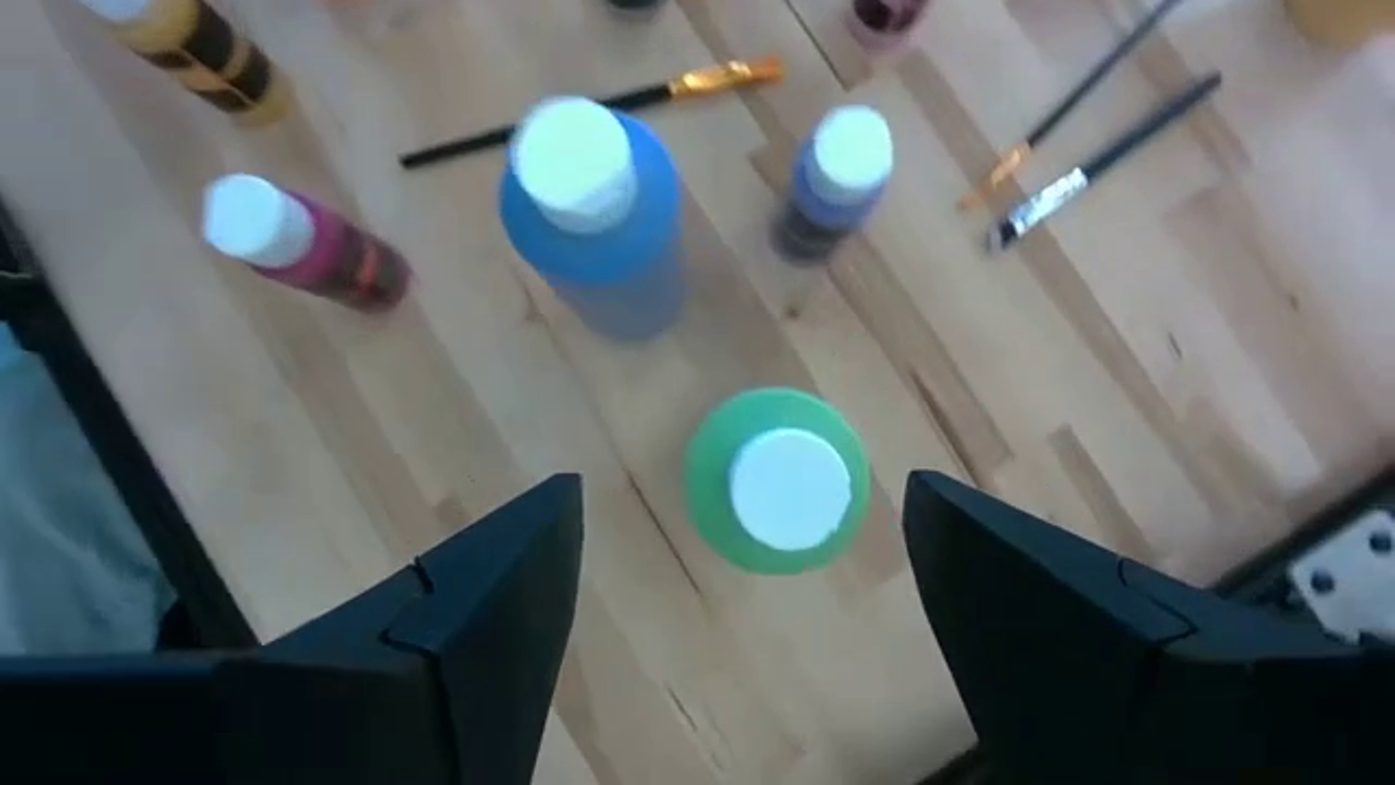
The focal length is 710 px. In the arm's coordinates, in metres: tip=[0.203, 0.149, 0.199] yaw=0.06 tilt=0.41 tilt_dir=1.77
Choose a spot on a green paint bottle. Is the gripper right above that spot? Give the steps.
Green paint bottle: pixel (777, 476)
Going straight down, the gripper lands at: (754, 482)
Offset right in the picture ≈ 0.005 m
Offset up in the picture ≈ 0.002 m
Picture right, in the arm's axes = (cos(yaw), sin(yaw)) = (cos(0.06), sin(0.06)) = (0.998, 0.060)
Picture up, in the arm's axes = (-sin(yaw), cos(yaw)) = (-0.060, 0.998)
Move = offset right · picture right + offset up · picture up = 0.005 · (0.998, 0.060) + 0.002 · (-0.060, 0.998) = (0.005, 0.002) m
New position = tip + move = (0.203, 0.149) + (0.005, 0.002) = (0.208, 0.151) m
Distance to move = √(0.005² + 0.002²) = 0.005 m
Lined up (within 0.02 m)? 0.005 < 0.02, so yes
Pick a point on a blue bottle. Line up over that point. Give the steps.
Blue bottle: pixel (589, 188)
Going straight down, the gripper lands at: (754, 482)
Offset right in the picture ≈ -0.038 m
Offset up in the picture ≈ 0.067 m
Picture right, in the arm's axes = (cos(yaw), sin(yaw)) = (cos(0.06), sin(0.06)) = (0.998, 0.060)
Picture up, in the arm's axes = (-sin(yaw), cos(yaw)) = (-0.060, 0.998)
Move = offset right · picture right + offset up · picture up = -0.038 · (0.998, 0.060) + 0.067 · (-0.060, 0.998) = (-0.042, 0.065) m
New position = tip + move = (0.203, 0.149) + (-0.042, 0.065) = (0.161, 0.214) m
Distance to move = √((-0.042)² + 0.065²) = 0.077 m
Already lined up (within 0.02 m)? 0.077 ≥ 0.02, so no
